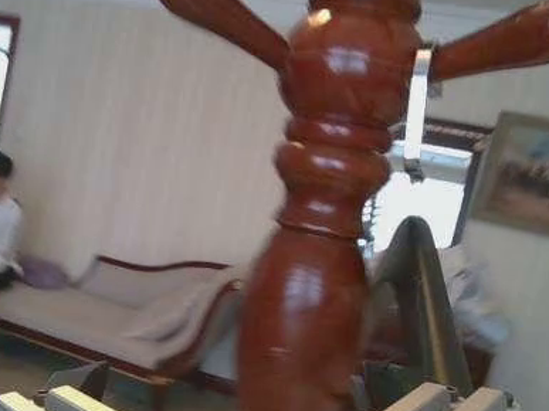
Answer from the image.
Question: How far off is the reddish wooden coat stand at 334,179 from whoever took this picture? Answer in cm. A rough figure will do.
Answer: 34 cm

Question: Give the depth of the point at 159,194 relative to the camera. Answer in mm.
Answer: 3554 mm

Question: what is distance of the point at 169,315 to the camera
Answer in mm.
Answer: 2835 mm

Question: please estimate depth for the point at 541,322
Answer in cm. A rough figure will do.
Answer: 319 cm

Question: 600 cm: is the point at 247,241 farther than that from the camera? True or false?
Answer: false

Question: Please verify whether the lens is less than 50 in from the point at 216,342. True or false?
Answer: false

